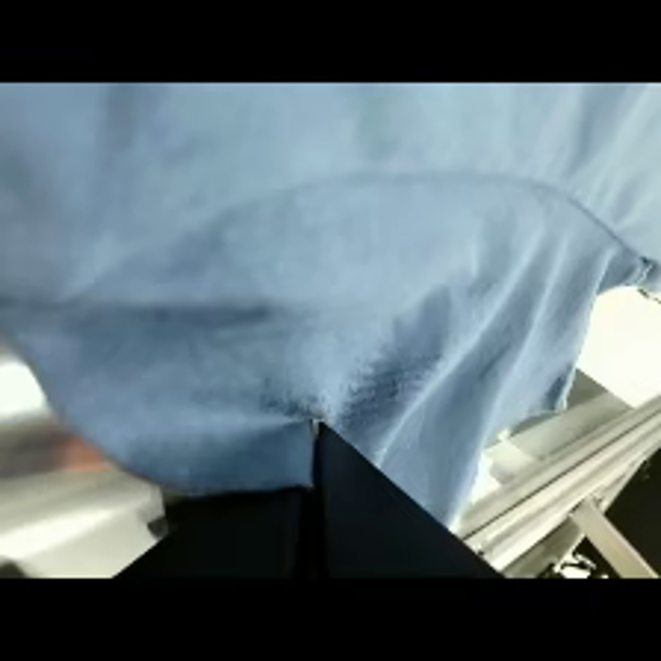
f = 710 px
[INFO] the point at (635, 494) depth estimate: 639 millimeters
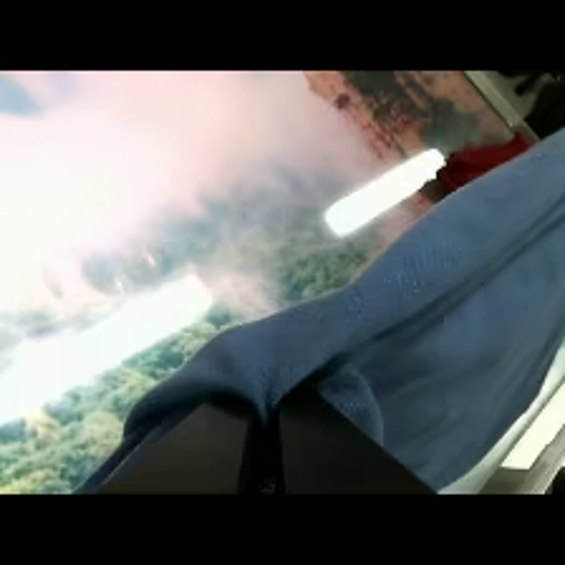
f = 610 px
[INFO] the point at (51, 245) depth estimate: 650 millimeters
